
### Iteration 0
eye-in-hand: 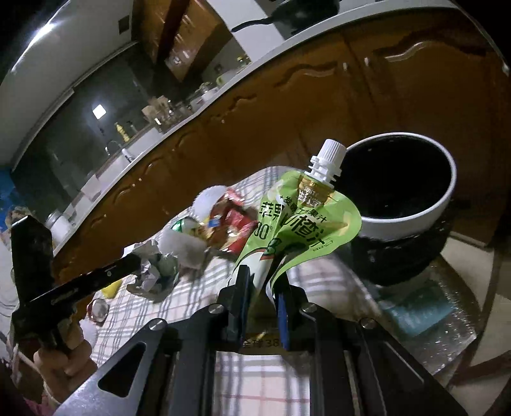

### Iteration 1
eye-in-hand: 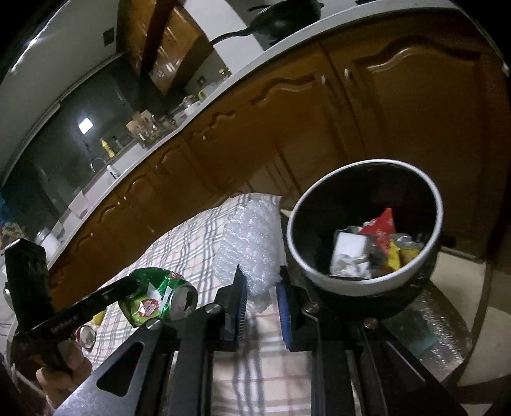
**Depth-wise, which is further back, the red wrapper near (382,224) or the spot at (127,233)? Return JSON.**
{"value": "spot at (127,233)"}

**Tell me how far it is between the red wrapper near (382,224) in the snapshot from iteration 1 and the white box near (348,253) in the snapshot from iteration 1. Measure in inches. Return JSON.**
{"value_in": 3.3}

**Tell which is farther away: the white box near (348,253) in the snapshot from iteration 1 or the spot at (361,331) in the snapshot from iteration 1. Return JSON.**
{"value": "white box near (348,253) in the snapshot from iteration 1"}

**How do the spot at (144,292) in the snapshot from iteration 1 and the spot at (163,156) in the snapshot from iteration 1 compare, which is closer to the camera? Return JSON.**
{"value": "spot at (144,292) in the snapshot from iteration 1"}

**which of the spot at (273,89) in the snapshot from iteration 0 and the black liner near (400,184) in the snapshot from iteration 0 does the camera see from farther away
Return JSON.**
{"value": "spot at (273,89) in the snapshot from iteration 0"}

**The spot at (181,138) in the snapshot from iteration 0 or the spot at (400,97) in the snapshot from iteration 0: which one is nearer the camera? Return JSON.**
{"value": "spot at (400,97) in the snapshot from iteration 0"}

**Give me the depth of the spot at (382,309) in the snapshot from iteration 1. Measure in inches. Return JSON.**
{"value_in": 6.9}

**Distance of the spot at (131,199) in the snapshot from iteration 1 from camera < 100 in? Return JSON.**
{"value": true}

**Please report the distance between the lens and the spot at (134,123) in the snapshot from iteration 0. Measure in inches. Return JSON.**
{"value_in": 62.1}

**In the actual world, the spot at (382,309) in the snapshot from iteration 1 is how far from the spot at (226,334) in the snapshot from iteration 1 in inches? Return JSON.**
{"value_in": 7.6}

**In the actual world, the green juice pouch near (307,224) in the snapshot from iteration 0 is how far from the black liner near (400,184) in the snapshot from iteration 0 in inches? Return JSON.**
{"value_in": 12.5}

